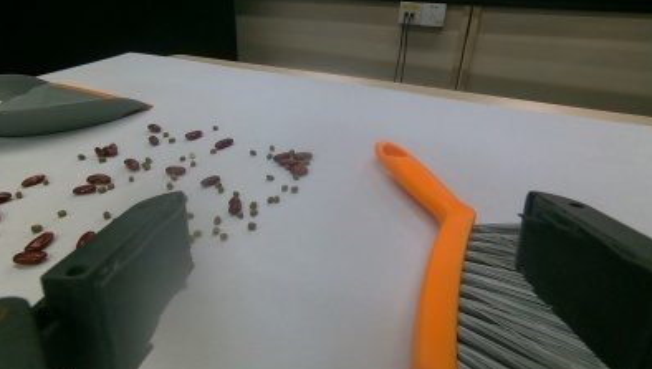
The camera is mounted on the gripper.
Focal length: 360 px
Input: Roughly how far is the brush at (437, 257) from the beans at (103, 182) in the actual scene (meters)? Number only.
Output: 0.238
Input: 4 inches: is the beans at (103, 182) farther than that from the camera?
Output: Yes
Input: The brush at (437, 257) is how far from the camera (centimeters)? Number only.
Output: 17.8
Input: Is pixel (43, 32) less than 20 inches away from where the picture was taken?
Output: No
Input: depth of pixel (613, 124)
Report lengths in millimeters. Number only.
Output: 357
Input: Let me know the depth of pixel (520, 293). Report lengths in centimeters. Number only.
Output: 17.4
